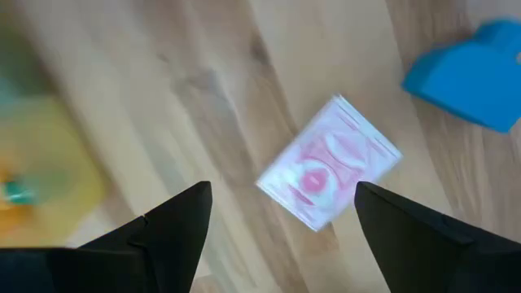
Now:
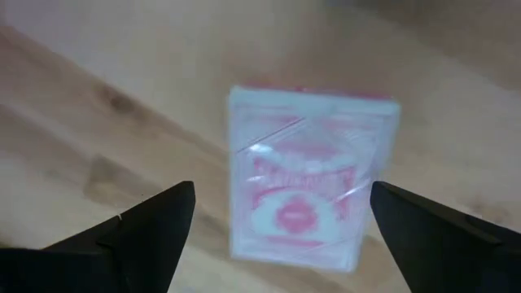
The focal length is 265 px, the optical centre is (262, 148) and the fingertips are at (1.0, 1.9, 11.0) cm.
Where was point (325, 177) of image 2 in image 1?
[345, 168]
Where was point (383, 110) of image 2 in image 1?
[395, 152]
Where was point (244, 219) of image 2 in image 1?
[285, 165]
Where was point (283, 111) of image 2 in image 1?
[353, 121]
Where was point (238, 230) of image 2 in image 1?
[275, 170]
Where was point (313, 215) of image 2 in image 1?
[323, 185]
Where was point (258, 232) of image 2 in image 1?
[285, 178]
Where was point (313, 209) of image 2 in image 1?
[326, 182]
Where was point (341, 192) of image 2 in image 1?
[346, 180]
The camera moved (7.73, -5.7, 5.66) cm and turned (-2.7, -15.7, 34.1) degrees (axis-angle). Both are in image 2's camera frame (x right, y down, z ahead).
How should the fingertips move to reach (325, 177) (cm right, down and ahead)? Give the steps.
Match in image 1: (345, 168)
Lens distortion: small
Without the rotation = (345, 168) rotated by (2.7, 15.7, -34.1) degrees = (423, 78)
Shift in y = 78 − 177 = -99 px
Pixels from centre = 78 − 148 = -70 px
Depth = (focal length × move down − pixels from centre × move ahead) / shift = (265 × (-5.7) − (-70) × 5.66) / (-99) = (-1510.5 − (-396.2)) / (-99) = -1114.3 / (-99) = 11.3 cm
Right of the camera = (x − centre x) × depth / focal length = (325 − 262) × 11.3 / 265 = 2.7 cm
Down from the camera = (y − centre y) × depth / focal length = (177 − 148) × 11.3 / 265 = 1.2 cm
From the fingertips = (right, down, depth) − fingertips = (2.7, 1.2, 11.3) − (1.0, 1.9, 11.0) = (1.7, -0.7, 0.3) cm
If I closed now, would that point be between the fingertips? yes
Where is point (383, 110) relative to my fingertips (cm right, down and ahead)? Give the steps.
Match in image 1: (395, 152)
Lens distortion: small
Without the rotation = (395, 152) rotated by (2.7, 15.7, -34.1) degrees = (469, 25)
Shift in x = 469 − 383 = 86 px
Pixels from centre = 469 − 262 = 207 px
Depth = (focal length × move right − pixels from centre × move ahead) / shift = (265 × 7.73 − 207 × 5.66) / 86 = (2048.45 − 1171.62) / 86 = 876.83 / 86 = 10.2 cm
Right of the camera = (x − centre x) × depth / focal length = (383 − 262) × 10.2 / 265 = 4.7 cm
Down from the camera = (y − centre y) × depth / focal length = (110 − 148) × 10.2 / 265 = -1.5 cm
From the fingertips = (right, down, depth) − fingertips = (4.7, -1.5, 10.2) − (1.0, 1.9, 11.0) = (3.7, -3.4, -0.8) cm
If I closed now, would that point be between the fingertips? no
